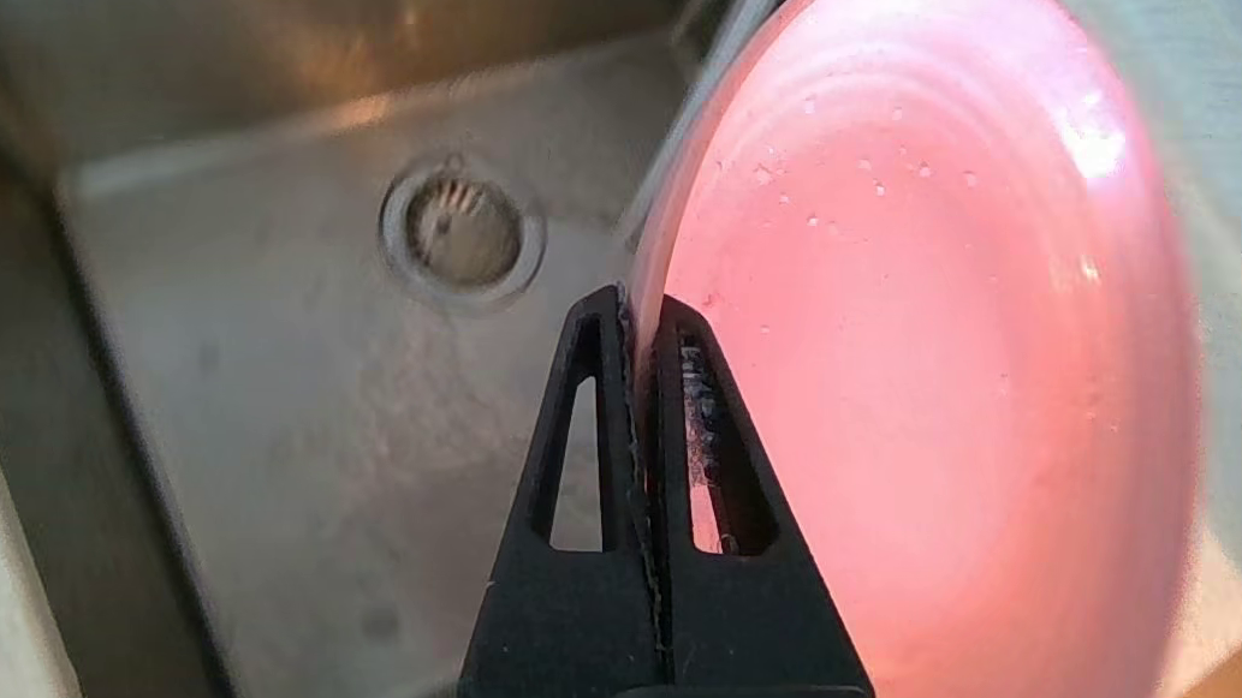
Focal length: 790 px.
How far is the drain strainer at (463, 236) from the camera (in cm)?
53.3
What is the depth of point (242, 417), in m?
0.459
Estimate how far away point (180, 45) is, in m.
0.415
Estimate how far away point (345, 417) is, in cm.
47.9
